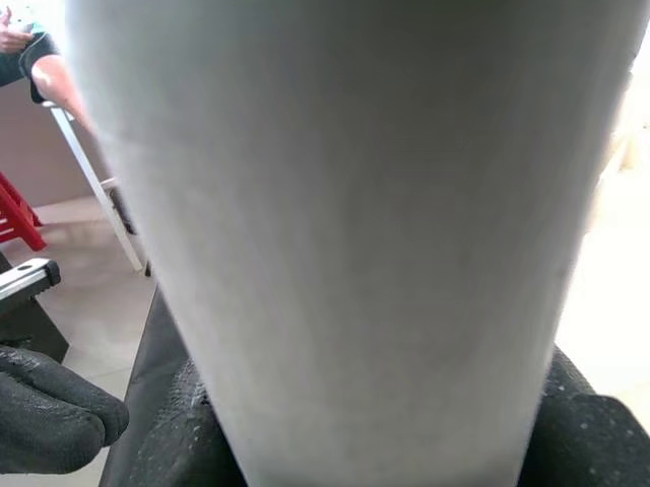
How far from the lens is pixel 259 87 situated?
0.127ft

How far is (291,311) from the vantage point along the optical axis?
0.05m

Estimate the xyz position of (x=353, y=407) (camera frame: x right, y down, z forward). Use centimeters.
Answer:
(0.5, 2.2, 5.4)

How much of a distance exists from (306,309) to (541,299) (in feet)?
0.10

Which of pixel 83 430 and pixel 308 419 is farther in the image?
pixel 83 430

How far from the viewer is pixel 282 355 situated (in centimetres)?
5.3

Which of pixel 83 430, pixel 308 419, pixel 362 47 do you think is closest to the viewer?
pixel 362 47

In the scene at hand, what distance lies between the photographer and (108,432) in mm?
133

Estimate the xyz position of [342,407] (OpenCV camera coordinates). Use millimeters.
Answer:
(3, 22, 54)

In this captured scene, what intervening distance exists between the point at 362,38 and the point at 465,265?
0.083ft

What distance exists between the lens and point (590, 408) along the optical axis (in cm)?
5.8

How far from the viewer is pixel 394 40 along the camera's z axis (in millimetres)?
36

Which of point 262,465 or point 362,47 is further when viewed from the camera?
point 262,465

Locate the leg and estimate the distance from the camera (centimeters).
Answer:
(345,232), 4.3 centimeters

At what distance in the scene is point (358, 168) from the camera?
40mm

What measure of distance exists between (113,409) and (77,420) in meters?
0.02

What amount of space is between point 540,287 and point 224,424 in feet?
0.16

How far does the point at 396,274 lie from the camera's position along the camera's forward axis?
4.5cm
